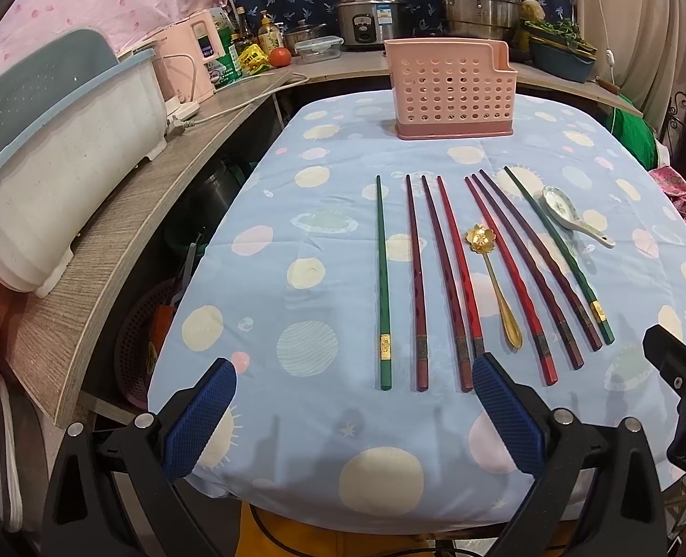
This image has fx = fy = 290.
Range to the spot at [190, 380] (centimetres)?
Close to 21.1 cm.

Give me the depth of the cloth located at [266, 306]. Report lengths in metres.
0.244 m.

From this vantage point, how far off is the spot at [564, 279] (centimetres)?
Maybe 19.5 cm.

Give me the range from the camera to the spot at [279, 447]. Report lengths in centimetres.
17.0 cm.

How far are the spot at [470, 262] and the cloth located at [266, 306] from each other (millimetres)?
Best guess: 180 mm.

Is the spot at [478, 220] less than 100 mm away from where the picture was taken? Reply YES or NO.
NO

